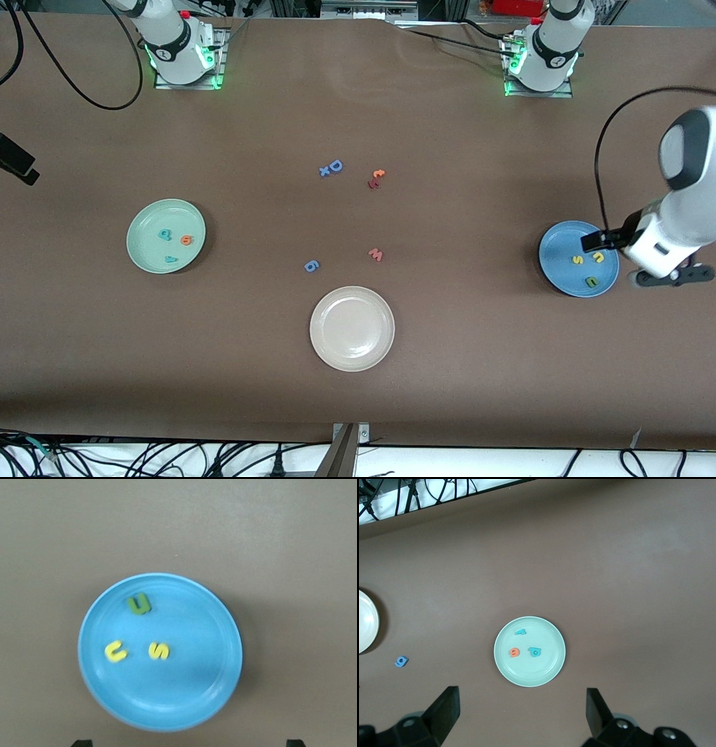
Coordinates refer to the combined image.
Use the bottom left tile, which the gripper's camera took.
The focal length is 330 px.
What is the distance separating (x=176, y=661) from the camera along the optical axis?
0.41 m

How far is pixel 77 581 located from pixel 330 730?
14.88 inches

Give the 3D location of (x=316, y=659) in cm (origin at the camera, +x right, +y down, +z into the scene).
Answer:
(17.5, 5.9, 39.5)

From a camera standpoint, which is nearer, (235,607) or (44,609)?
(235,607)

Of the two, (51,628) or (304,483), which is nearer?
(304,483)

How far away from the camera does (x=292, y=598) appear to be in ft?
1.26

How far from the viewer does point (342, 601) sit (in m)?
0.38

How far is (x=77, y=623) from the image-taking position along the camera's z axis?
426 millimetres

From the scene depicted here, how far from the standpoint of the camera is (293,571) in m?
0.38

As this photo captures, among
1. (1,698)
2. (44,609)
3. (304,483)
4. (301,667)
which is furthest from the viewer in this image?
(1,698)

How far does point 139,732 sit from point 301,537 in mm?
327

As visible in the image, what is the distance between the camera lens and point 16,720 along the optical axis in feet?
1.52

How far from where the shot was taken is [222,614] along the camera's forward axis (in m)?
0.38

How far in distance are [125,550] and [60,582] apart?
0.09 m

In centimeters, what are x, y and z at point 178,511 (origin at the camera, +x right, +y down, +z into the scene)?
(0.1, -11.8, 38.5)

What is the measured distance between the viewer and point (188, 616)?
15.77 inches

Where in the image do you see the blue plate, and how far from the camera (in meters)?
[193,690], 0.414 meters

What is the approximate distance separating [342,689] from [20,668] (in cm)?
42.1
